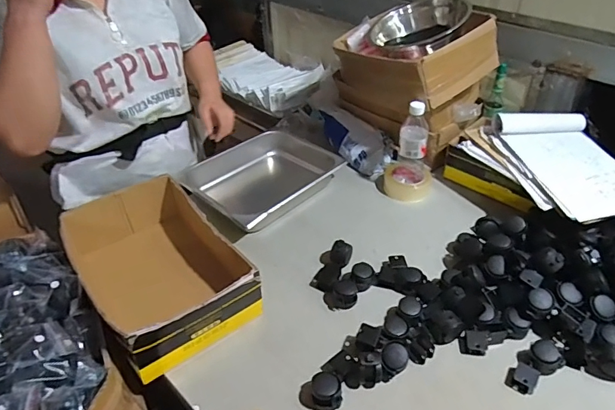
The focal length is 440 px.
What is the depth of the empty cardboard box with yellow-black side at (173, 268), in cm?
76.9
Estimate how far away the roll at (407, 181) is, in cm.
105.7
